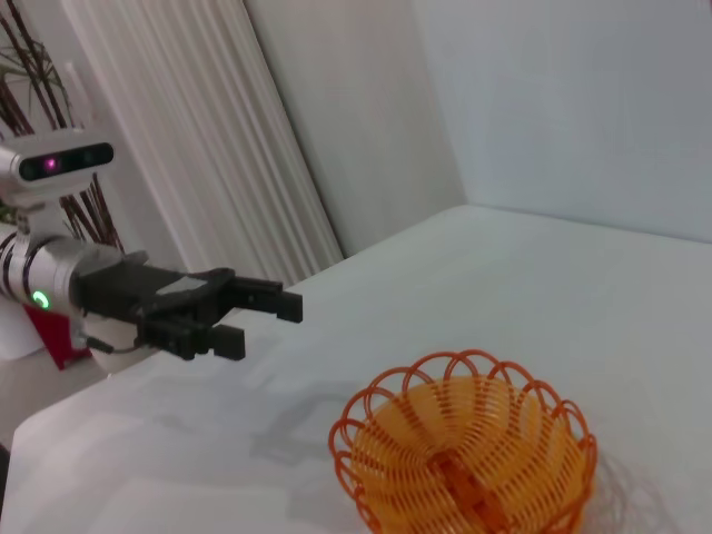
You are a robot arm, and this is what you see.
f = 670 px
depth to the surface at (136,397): 27 in.
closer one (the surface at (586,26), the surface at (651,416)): The surface at (651,416).
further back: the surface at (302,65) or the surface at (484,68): The surface at (302,65).
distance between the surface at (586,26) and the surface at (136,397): 21 in.
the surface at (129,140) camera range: 78 in.
